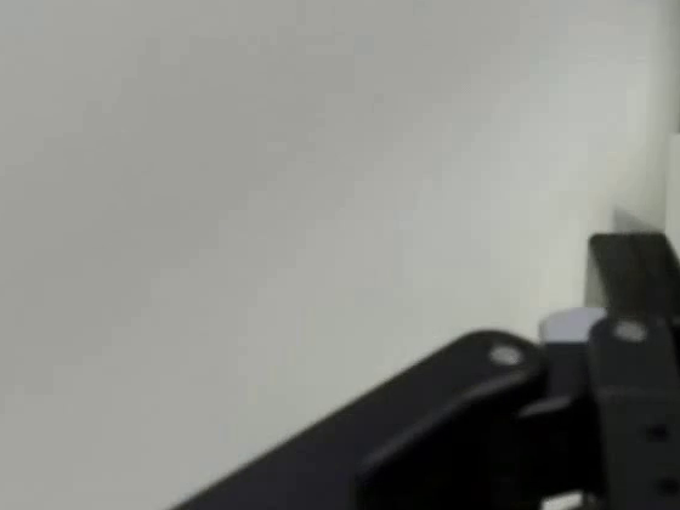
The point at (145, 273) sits 11.3 cm from the camera.
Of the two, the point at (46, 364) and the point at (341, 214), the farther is the point at (341, 214).
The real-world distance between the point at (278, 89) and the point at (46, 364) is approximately 4.9 cm.
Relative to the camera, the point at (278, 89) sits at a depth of 12.8 cm.
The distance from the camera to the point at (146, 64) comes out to 11.3 cm.
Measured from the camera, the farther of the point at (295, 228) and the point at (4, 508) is the point at (295, 228).
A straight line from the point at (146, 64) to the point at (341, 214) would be 3.8 cm long.
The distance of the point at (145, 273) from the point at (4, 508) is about 2.9 cm.
